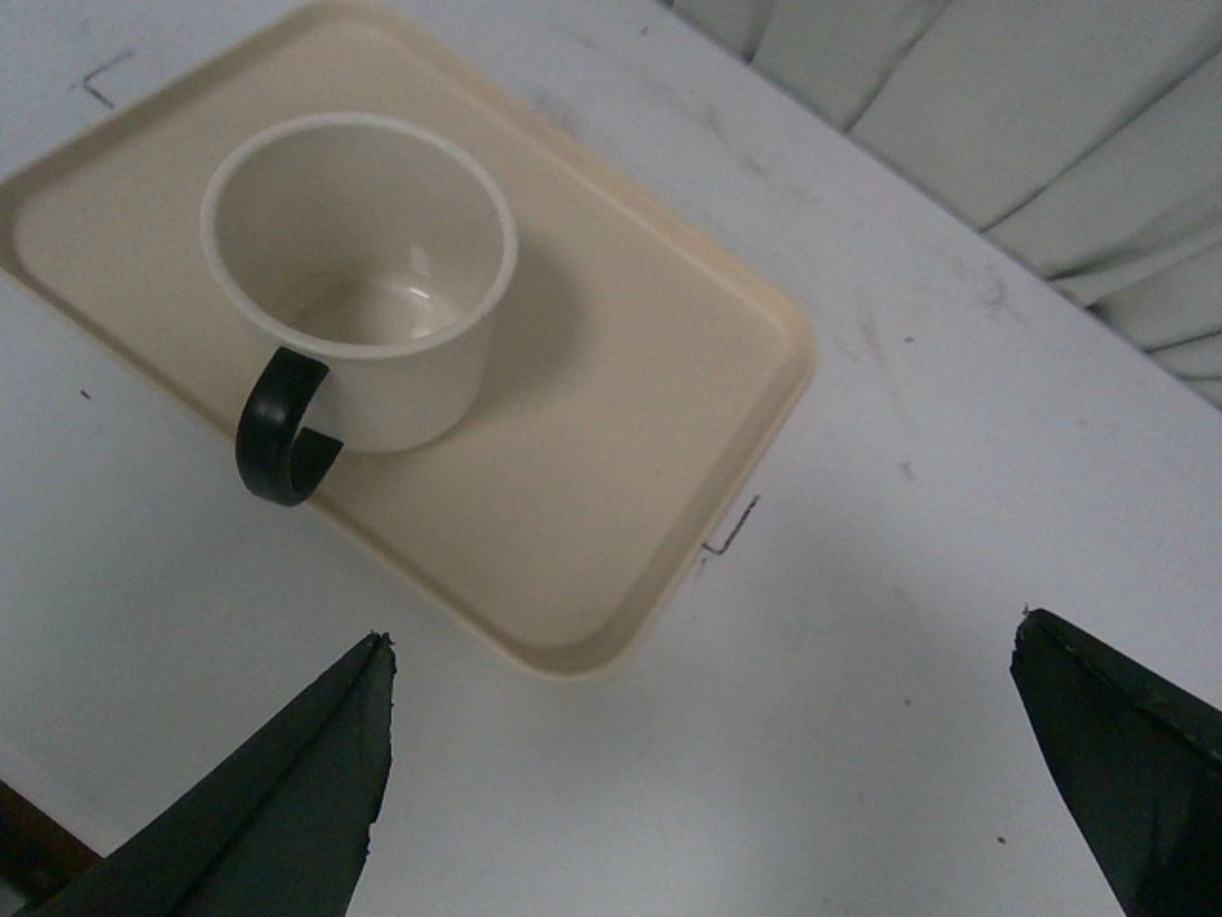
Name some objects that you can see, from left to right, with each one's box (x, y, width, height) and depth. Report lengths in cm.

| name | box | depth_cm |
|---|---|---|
| beige tray | [0, 2, 813, 672] | 34.9 |
| white mug | [200, 113, 317, 393] | 31.9 |
| gray curtain | [672, 0, 550, 407] | 36.7 |

